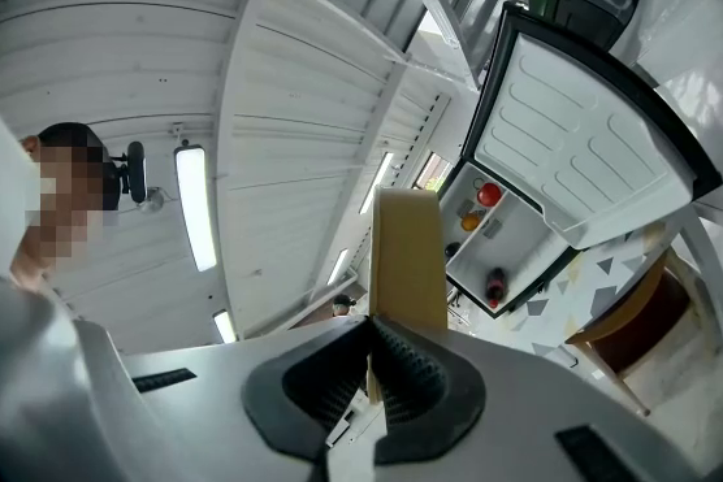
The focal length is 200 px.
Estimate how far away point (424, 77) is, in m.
2.774
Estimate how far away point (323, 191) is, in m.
2.801
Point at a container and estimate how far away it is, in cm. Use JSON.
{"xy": [406, 255], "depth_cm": 11.9}
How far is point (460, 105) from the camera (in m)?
3.360
